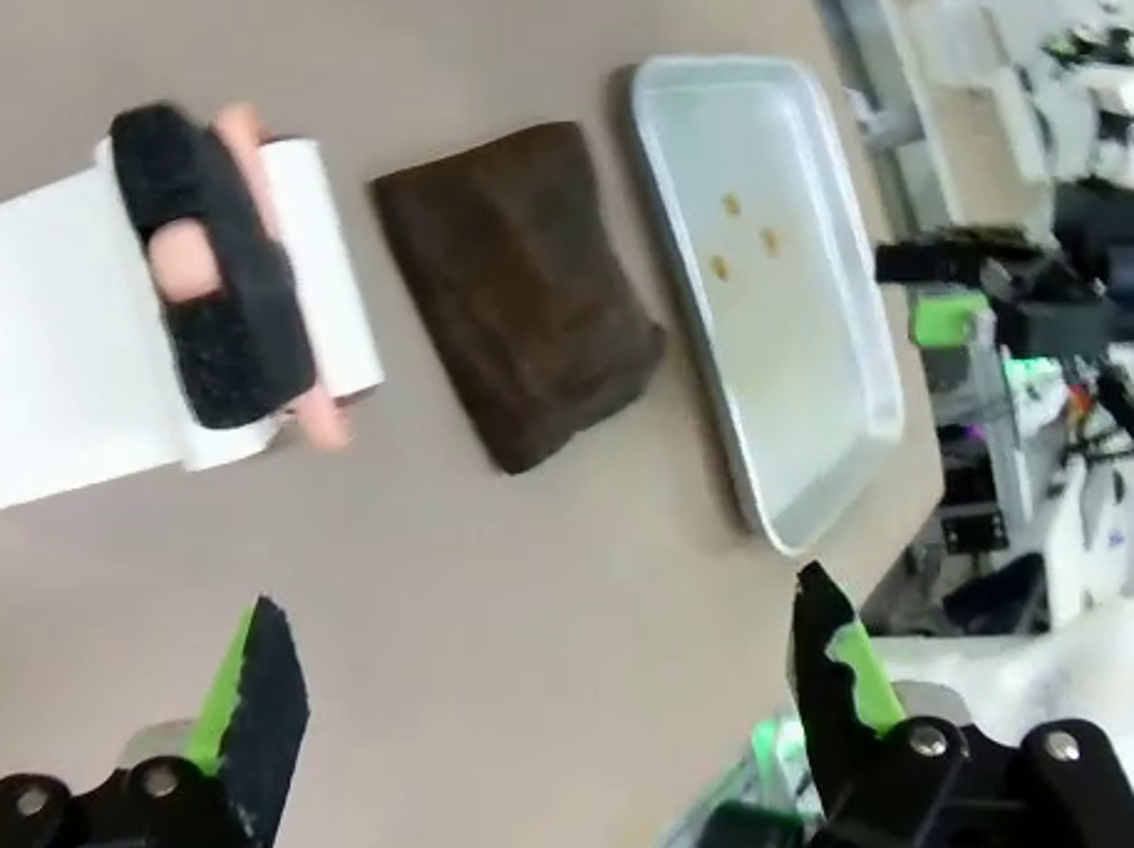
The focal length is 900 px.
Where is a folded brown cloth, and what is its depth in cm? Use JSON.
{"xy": [524, 286], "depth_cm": 48.2}
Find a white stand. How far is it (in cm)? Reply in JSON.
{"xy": [43, 343], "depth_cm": 28.3}
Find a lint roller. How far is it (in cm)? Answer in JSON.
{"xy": [276, 271], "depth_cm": 23.7}
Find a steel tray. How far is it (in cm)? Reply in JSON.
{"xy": [820, 360], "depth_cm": 71.8}
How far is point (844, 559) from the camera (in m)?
0.70
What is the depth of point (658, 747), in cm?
50.3
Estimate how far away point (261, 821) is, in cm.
9.8
